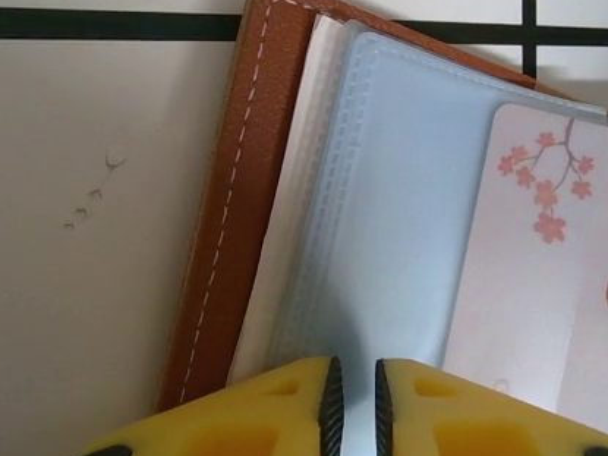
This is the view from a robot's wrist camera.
From the jaws, how far left or right is the white credit card near (572, 244) in cm?
right by 4.0 cm
Point the gripper at the white credit card near (572, 244): going by the camera picture, up or down?
up
Along the approach axis, how far is the white credit card near (572, 244) ahead of the jaws in cm?
2.3 cm
